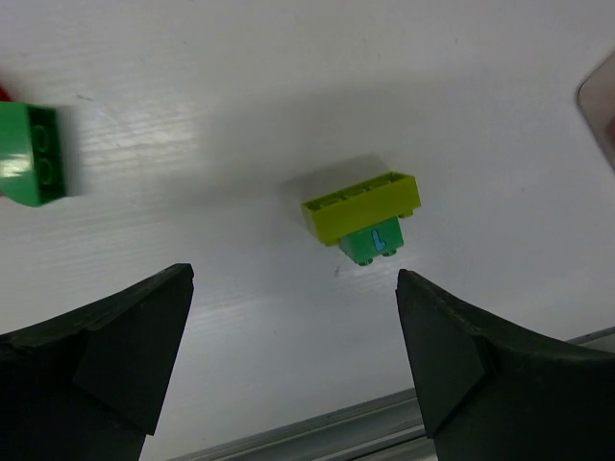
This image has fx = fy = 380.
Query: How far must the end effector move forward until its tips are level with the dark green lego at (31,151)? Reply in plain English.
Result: Around 0.055 meters to go.
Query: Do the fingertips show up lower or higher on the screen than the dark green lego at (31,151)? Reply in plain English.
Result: In the image, the fingertips appear lower than the dark green lego at (31,151).
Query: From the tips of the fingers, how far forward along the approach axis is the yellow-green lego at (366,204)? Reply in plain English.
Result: 0.066 meters in the pointing direction.
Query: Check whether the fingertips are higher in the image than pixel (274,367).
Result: Yes.
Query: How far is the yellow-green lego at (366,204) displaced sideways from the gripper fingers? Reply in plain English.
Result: Roughly 0.039 meters right.
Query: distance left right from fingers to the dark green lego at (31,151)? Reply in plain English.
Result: From here, 0.122 meters left.
